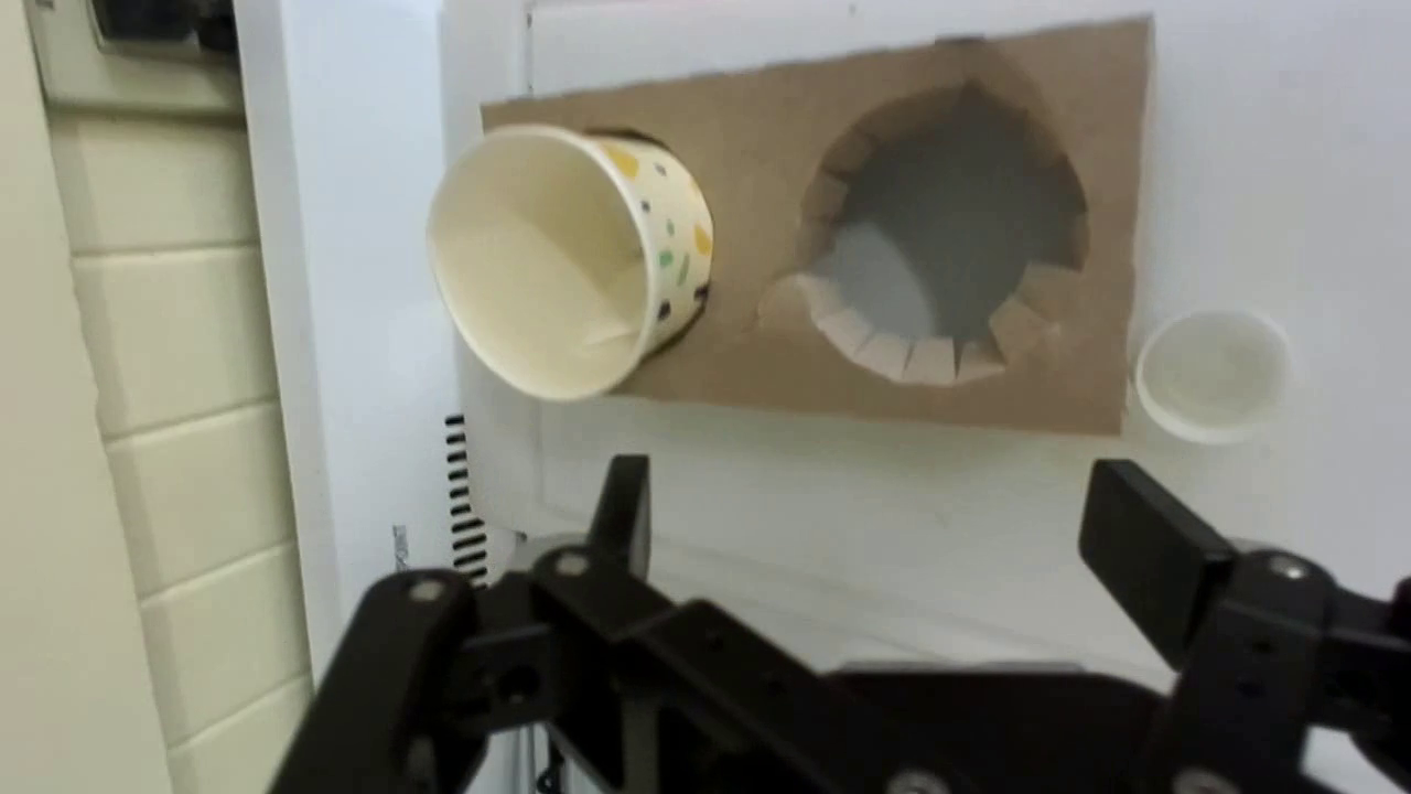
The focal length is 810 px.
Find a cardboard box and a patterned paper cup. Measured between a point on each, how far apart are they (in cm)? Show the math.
Cardboard box: at (754, 221), depth ≈ 25.6 cm
Patterned paper cup: at (540, 266), depth ≈ 28.9 cm
Offset in the image plane ≈ 7.5 cm
Depth offset = 28.9 − 25.6 = 3.3 cm
Straight-line distance = √(offset in the image plane² + depth offset²) = √(7.5² + 3.3²) = 8.2 cm
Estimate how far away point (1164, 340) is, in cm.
27.1
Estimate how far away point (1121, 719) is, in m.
0.087
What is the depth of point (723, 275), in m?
0.265
